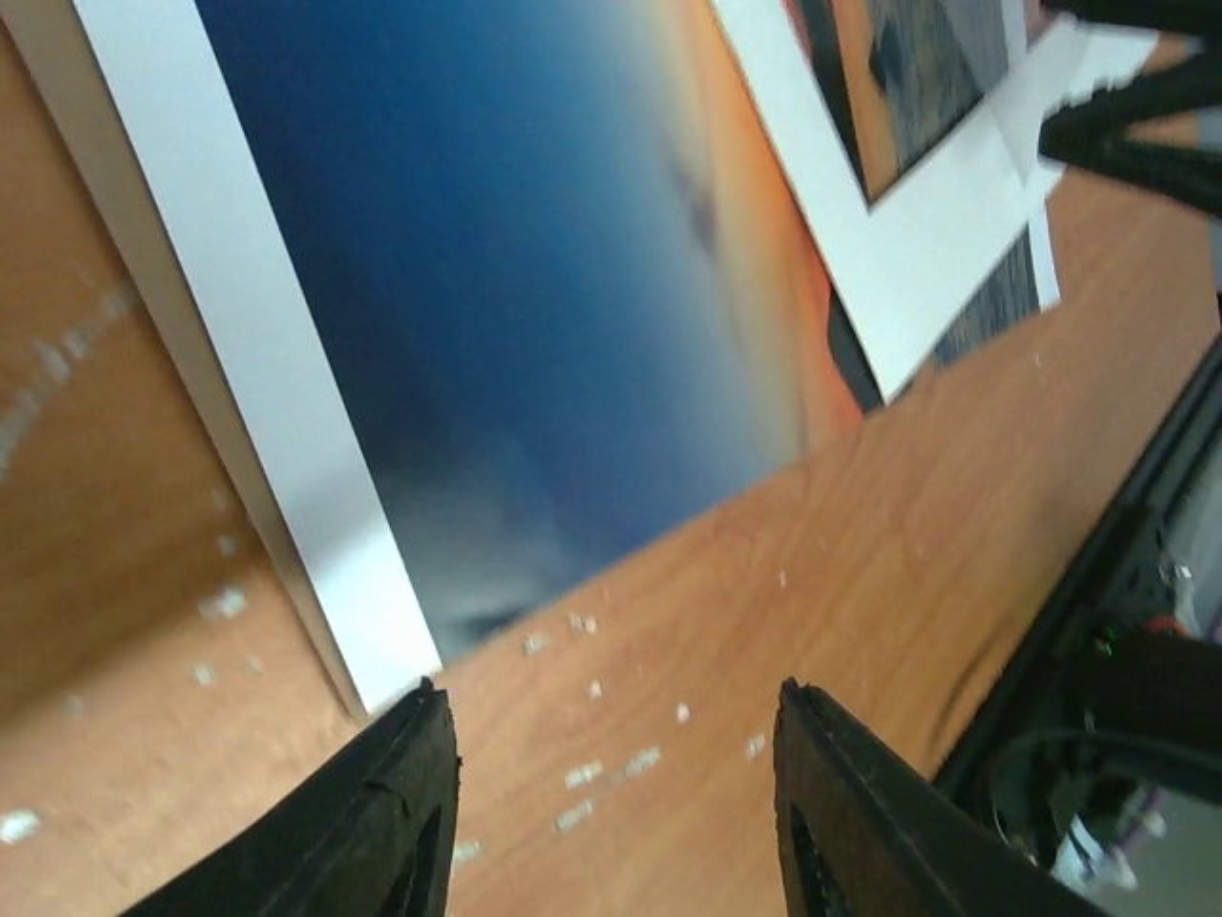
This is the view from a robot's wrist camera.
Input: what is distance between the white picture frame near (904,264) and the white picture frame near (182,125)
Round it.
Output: approx. 20 cm
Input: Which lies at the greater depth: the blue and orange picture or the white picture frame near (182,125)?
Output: the blue and orange picture
